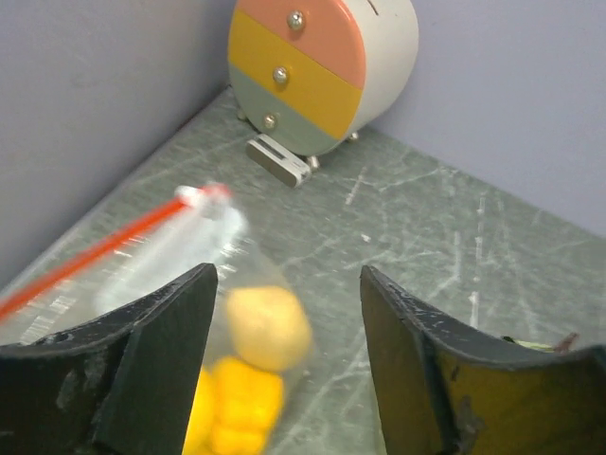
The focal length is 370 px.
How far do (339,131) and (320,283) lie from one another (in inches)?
8.21

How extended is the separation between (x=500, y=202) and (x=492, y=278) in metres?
0.192

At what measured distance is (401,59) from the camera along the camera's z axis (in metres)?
0.513

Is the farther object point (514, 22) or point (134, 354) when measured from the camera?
point (514, 22)

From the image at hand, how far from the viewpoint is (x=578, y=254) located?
2.154 feet

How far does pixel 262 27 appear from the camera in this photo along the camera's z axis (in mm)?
491

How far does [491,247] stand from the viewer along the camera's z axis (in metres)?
0.607

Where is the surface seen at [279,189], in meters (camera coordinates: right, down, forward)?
(-0.034, -0.061, 0.562)

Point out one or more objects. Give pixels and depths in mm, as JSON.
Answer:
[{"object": "red zipper strip", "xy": [105, 248], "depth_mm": 432}]

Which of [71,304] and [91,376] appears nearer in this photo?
[91,376]

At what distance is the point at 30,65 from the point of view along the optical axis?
12.70 inches

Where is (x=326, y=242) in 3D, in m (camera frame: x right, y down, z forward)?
(0.034, 0.017, 0.524)

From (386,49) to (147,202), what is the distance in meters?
0.368

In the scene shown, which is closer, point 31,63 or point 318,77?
point 31,63

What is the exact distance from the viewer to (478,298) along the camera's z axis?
53.5 centimetres

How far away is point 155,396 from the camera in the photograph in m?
0.092

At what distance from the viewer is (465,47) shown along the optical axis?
56.7 cm

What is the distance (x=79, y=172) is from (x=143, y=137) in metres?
0.124
